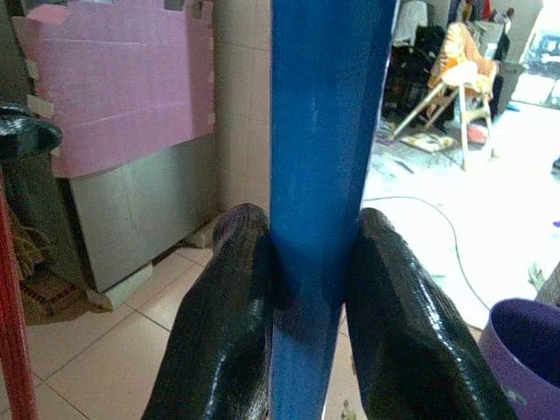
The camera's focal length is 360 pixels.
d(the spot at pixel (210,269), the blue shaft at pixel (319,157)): 1.2 inches
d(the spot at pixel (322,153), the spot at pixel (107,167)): 38.9 inches
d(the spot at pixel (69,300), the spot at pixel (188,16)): 36.8 inches
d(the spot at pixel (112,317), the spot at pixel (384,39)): 47.9 inches
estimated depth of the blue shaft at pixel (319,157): 2.7 inches
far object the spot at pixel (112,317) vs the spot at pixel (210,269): The spot at pixel (112,317)
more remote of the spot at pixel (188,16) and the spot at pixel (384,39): The spot at pixel (188,16)
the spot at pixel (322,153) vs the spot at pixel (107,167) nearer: The spot at pixel (322,153)
